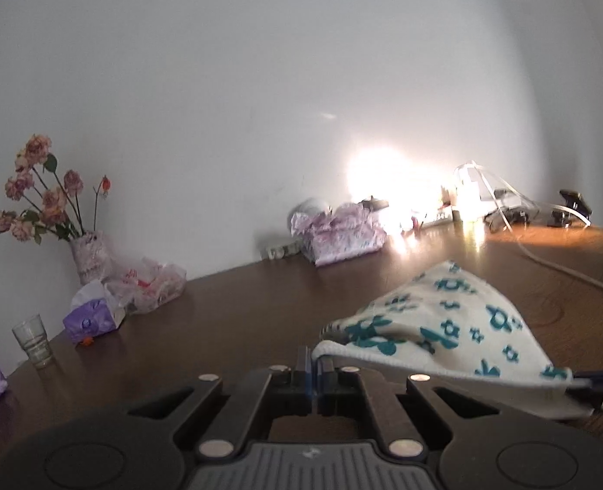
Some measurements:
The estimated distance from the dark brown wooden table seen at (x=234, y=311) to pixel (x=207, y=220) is forty-two centimetres.
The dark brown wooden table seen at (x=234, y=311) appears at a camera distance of fifty-five centimetres.
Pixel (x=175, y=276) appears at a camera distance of seventy-nine centimetres.
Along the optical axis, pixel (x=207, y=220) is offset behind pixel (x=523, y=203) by eighteen centimetres.
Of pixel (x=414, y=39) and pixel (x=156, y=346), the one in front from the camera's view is pixel (x=156, y=346).
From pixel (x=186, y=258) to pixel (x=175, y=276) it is thirteen centimetres.
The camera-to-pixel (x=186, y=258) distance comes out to ninety-two centimetres.
